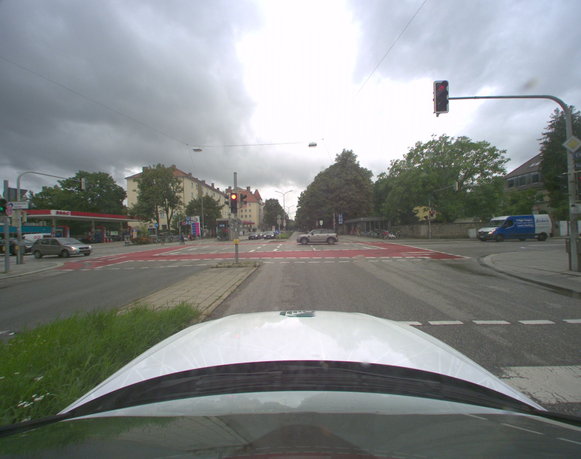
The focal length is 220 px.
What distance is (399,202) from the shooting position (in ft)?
92.0

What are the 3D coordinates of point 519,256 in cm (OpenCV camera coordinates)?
(1050, 131, 1017)

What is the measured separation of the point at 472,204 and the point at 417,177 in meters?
9.35

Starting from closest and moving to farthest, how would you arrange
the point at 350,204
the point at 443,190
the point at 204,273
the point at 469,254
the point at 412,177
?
the point at 204,273 < the point at 469,254 < the point at 412,177 < the point at 443,190 < the point at 350,204

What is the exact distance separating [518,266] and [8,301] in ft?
51.1

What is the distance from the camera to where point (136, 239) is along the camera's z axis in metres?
31.0

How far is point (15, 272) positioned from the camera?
9.37 m

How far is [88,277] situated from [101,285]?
2.51m

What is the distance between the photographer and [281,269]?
8376mm

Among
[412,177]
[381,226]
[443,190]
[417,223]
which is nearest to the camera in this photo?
[412,177]

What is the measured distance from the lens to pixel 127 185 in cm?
5790

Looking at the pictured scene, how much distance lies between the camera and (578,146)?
674 centimetres

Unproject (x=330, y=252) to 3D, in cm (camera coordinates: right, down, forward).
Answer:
(239, 157, 1428)

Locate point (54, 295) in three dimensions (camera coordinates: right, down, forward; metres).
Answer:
(-6.47, 1.80, 5.85)

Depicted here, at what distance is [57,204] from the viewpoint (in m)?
54.2

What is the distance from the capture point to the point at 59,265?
37.5 feet

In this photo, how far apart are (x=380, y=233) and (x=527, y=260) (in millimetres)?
20125

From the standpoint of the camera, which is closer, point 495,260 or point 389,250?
point 495,260

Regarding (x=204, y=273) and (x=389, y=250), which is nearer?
(x=204, y=273)

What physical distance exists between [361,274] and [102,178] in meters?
74.7

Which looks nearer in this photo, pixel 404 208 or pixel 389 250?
pixel 389 250

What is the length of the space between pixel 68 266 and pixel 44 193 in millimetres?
78414

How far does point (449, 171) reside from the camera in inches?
943
